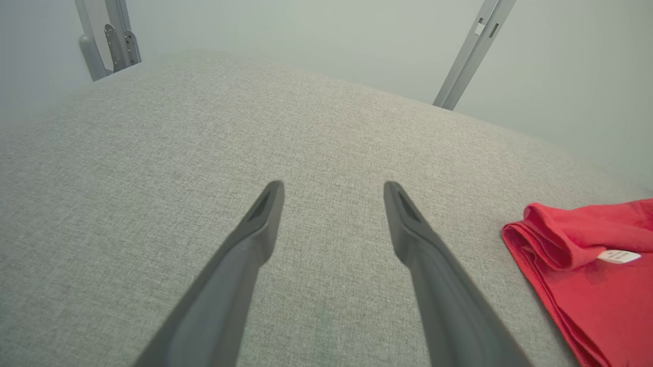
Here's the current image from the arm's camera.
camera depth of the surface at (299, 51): 29 inches.
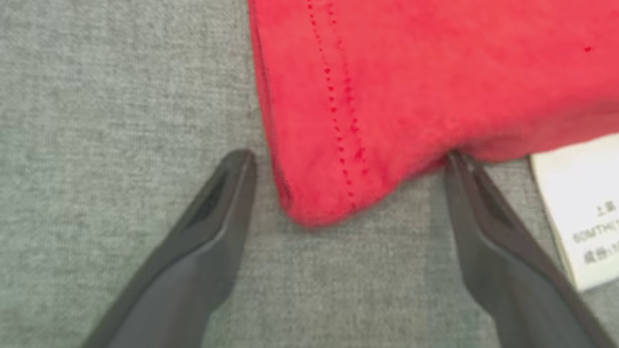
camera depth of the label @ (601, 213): 4 inches.
